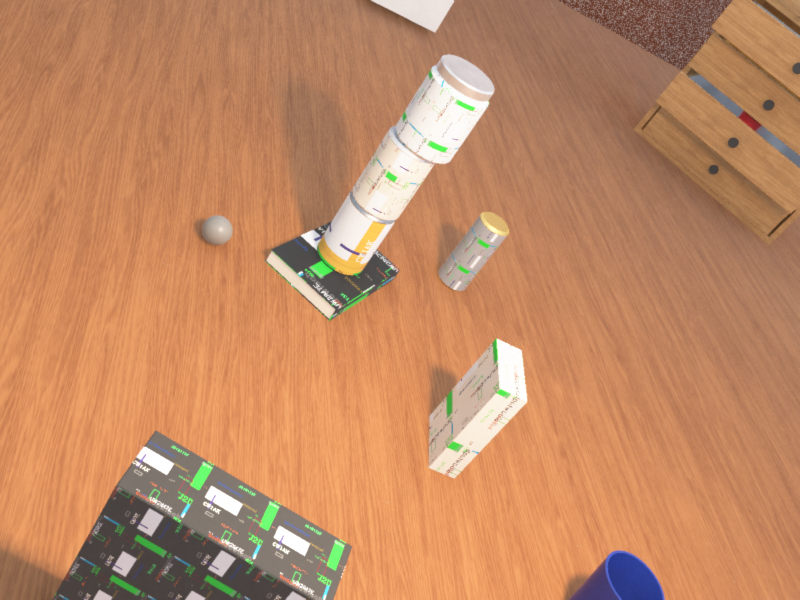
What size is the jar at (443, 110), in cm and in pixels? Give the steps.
Physical size: about 13.4 cm
Opposite edges: (414, 154), (474, 65)
Size in pixels = sqrt((474 - 414)^2 + (154 - 65)^2) = 107 px
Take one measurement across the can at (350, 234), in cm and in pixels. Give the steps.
Physical size: about 7.3 cm
Opposite edges: (331, 222), (374, 251)
Size in pixels = sqrt((374 - 331)^2 + (251 - 222)^2) = 52 px
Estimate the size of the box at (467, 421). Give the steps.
Physical size: about 17.6 cm
Opposite edges: (429, 466), (521, 358)
Size in pixels = sqrt((521 - 429)^2 + (466 - 358)^2) = 142 px
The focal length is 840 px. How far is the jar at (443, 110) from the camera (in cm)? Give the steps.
Depth = focal length * physical size / size in pixels = 840 * 13.4 / 107 = 105.2 cm
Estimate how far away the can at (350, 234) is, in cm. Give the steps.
Depth = focal length * physical size / size in pixels = 840 * 7.3 / 52 = 117.9 cm
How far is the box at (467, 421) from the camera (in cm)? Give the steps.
Depth = focal length * physical size / size in pixels = 840 * 17.6 / 142 = 104.1 cm
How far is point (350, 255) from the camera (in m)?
1.169
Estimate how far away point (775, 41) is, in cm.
207.1
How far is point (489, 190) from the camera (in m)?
1.702
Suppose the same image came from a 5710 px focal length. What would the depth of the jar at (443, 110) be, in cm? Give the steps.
Depth = focal length * physical size / size in pixels = 5710 * 13.4 / 107 = 715.1 cm
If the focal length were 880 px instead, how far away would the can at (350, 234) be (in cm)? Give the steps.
Depth = focal length * physical size / size in pixels = 880 * 7.3 / 52 = 123.5 cm
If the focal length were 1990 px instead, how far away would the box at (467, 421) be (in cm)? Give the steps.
Depth = focal length * physical size / size in pixels = 1990 * 17.6 / 142 = 246.6 cm
